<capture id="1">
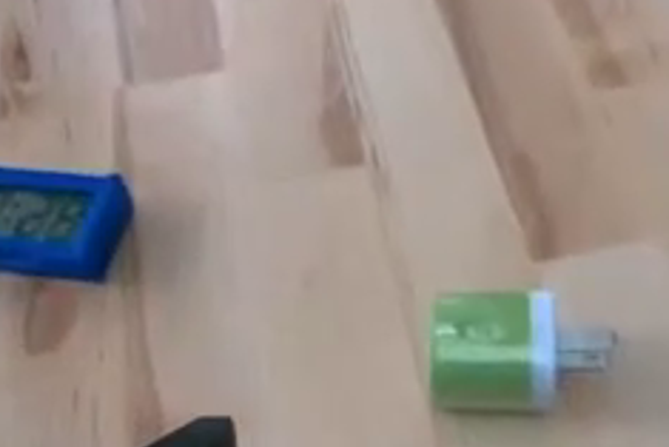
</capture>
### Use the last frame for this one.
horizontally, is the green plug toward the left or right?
right

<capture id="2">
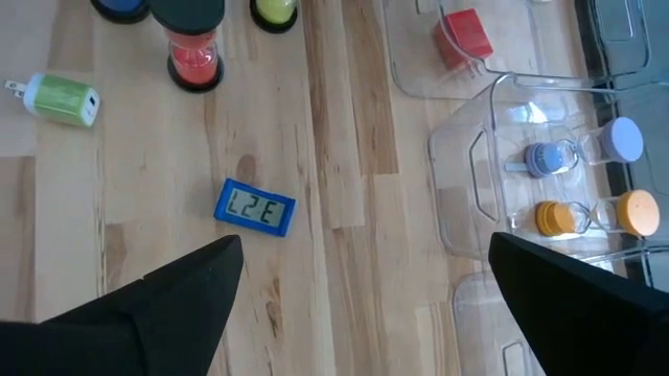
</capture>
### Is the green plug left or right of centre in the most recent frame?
left

